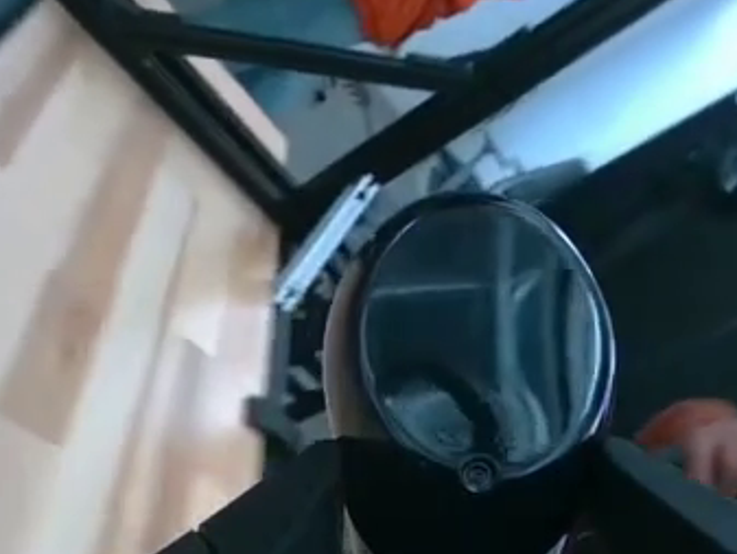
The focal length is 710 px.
Input: The glossy black teardrop mini plate at <480, 349>: lateral and vertical shift needed to align the TCP (centimeters)?
Output: right: 0 centimeters; up: 2 centimeters
Input: What is the depth value of the glossy black teardrop mini plate at <480, 349> (centimeters)?
Output: 11 centimeters
